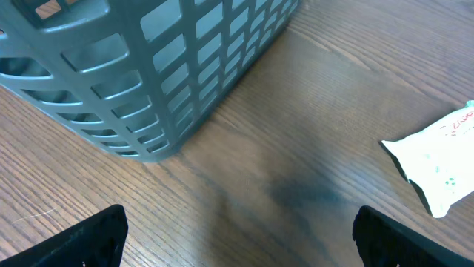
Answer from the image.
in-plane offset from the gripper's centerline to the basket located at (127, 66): left 5 cm, up 5 cm
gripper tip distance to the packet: 25 cm
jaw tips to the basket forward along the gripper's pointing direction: 5 cm
